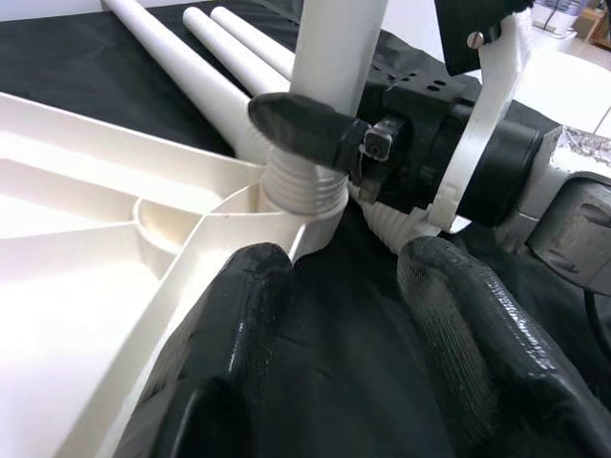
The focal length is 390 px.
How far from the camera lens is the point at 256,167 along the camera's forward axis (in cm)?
24.4

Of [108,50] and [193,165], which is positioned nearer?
[193,165]

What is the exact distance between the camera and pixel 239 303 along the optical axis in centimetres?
6.7

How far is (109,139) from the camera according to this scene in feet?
0.806

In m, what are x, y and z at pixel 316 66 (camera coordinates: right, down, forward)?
(0.003, -0.069, 0.162)

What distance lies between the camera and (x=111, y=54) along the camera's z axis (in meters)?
0.431

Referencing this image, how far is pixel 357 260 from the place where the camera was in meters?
0.264

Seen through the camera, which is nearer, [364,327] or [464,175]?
[464,175]

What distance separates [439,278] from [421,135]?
0.101 m

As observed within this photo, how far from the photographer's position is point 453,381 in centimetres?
6.8

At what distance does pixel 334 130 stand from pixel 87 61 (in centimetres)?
37.9

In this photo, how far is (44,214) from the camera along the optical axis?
221mm

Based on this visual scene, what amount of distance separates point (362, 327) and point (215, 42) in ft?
1.182

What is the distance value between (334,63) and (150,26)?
340 millimetres

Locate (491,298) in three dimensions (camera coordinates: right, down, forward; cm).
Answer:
(3.1, 1.2, 6.7)

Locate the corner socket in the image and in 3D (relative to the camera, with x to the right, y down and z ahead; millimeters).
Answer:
[320, 229], at (7, 0, 232)

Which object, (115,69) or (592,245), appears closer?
(592,245)

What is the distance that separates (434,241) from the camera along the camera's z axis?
91 mm
